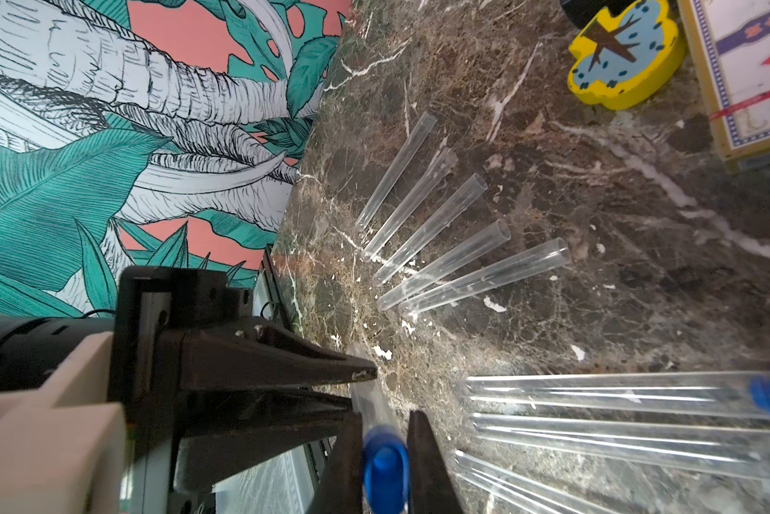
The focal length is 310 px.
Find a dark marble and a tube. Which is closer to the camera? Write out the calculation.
Dark marble: at (692, 285), depth: about 13.8 cm
Tube: at (426, 124), depth: about 31.0 cm
Comparison: 13.8 < 31.0
Answer: dark marble
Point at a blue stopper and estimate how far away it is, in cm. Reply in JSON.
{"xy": [386, 458], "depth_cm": 8.4}
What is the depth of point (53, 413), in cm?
6.5
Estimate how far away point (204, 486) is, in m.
0.117
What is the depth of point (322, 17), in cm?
61.2
